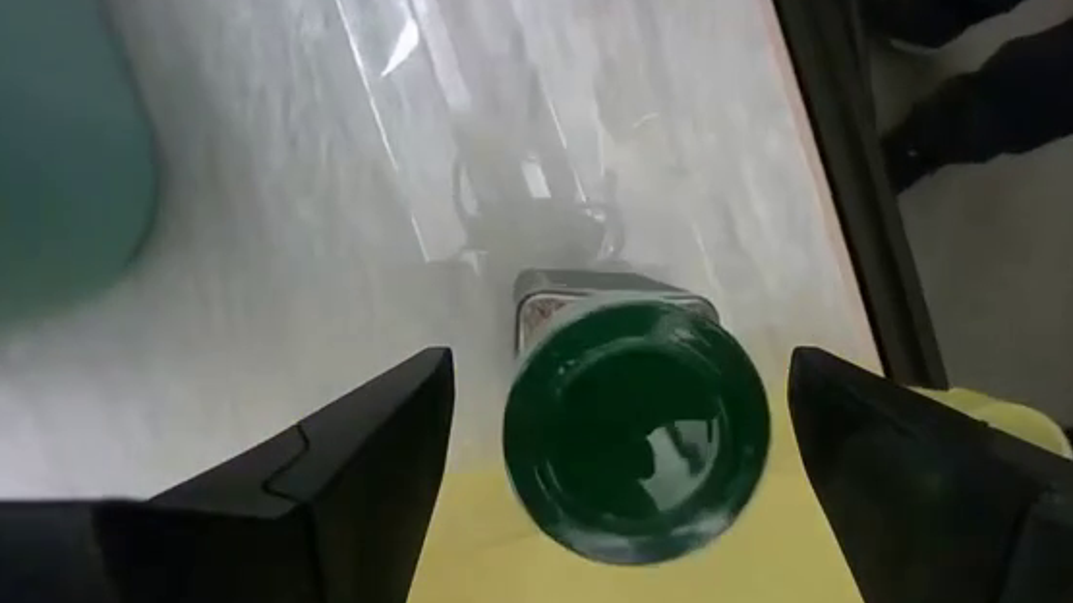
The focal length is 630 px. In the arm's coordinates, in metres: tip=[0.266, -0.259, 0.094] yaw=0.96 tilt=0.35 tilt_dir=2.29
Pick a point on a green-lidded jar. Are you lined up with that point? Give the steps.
Green-lidded jar: at (637, 424)
Going straight down, the gripper lands at: (628, 379)
Offset right in the picture ≈ 0.000 m
Offset up in the picture ≈ -0.005 m
Picture right, in the arm's axes = (cos(yaw), sin(yaw)) = (cos(0.96), sin(0.96)) = (0.574, 0.819)
Picture up, in the arm's axes = (-sin(yaw), cos(yaw)) = (-0.819, 0.574)
Move = offset right · picture right + offset up · picture up = 0.000 · (0.574, 0.819) + (-0.005) · (-0.819, 0.574) = (0.004, -0.003) m
New position = tip + move = (0.266, -0.259) + (0.004, -0.003) = (0.270, -0.262) m
Distance to move = √(0.004² + (-0.003)²) = 0.005 m
Lined up (within 0.02 m)? 0.005 < 0.02, so yes
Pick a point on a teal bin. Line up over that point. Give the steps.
Teal bin: at (35, 130)
Going straight down, the gripper lands at: (628, 379)
Offset right in the picture ≈ -0.167 m
Offset up in the picture ≈ 0.062 m
Picture right, in the arm's axes = (cos(yaw), sin(yaw)) = (cos(0.96), sin(0.96)) = (0.574, 0.819)
Picture up, in the arm's axes = (-sin(yaw), cos(yaw)) = (-0.819, 0.574)
Move = offset right · picture right + offset up · picture up = -0.167 · (0.574, 0.819) + 0.062 · (-0.819, 0.574) = (-0.147, -0.101) m
New position = tip + move = (0.266, -0.259) + (-0.147, -0.101) = (0.119, -0.360) m
Distance to move = √((-0.147)² + (-0.101)²) = 0.178 m
Already lined up (within 0.02 m)? 0.178 ≥ 0.02, so no
